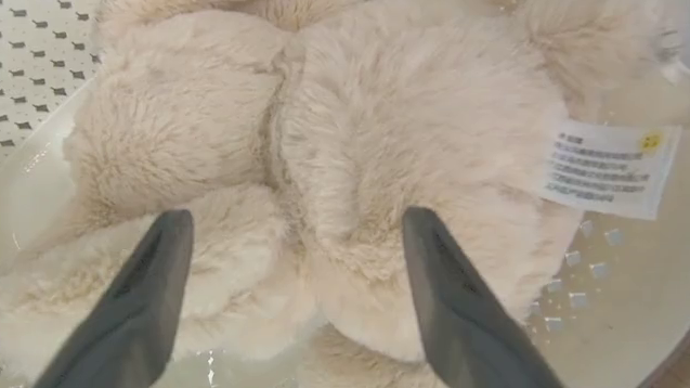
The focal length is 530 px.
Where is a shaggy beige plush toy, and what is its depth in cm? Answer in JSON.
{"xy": [355, 140], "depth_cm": 16.4}
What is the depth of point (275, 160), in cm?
17.5
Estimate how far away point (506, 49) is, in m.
0.164
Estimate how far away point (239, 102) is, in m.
0.185
